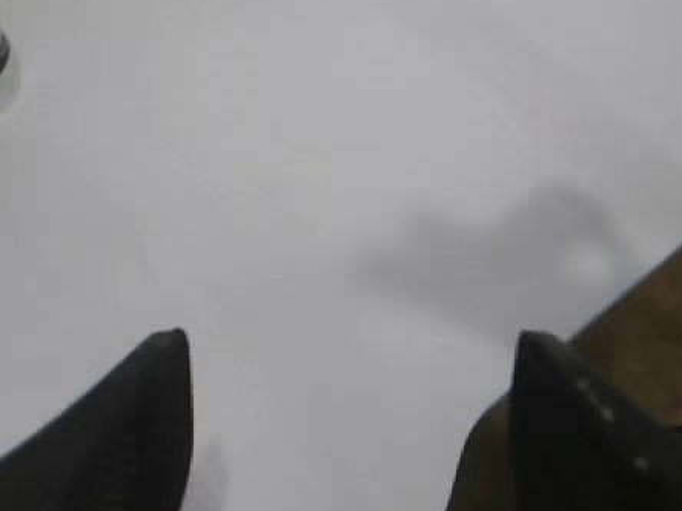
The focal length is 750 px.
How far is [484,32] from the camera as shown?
1.398ft

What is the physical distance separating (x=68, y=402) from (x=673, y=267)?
0.936m

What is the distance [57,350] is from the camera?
34.9 centimetres

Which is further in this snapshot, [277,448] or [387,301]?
[387,301]

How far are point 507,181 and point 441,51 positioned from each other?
0.091 metres

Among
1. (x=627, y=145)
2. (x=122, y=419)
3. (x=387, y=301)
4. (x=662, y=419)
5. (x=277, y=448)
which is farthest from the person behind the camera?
(x=662, y=419)

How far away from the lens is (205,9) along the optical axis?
43.7 cm

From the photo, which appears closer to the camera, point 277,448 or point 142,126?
point 277,448

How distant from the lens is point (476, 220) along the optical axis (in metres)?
0.376

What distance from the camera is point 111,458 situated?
0.284 feet

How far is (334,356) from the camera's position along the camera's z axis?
13.68 inches

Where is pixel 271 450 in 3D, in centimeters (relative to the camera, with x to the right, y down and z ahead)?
(-3.0, 8.2, 33.0)

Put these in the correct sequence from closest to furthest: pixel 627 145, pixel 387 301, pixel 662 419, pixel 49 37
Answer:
pixel 387 301, pixel 627 145, pixel 49 37, pixel 662 419

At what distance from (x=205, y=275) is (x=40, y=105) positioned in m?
0.143

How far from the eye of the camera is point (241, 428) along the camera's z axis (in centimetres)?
33.4

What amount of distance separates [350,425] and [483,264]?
9.9 cm

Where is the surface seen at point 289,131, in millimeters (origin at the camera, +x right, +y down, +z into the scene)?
(-28, -67, 399)

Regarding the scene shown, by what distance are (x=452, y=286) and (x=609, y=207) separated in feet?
0.299

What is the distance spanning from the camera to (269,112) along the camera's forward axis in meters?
0.404

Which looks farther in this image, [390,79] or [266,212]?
[390,79]

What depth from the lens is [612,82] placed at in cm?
41.1

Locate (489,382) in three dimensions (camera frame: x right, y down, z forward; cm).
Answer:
(6.5, 5.6, 34.2)

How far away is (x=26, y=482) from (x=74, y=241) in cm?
31.2
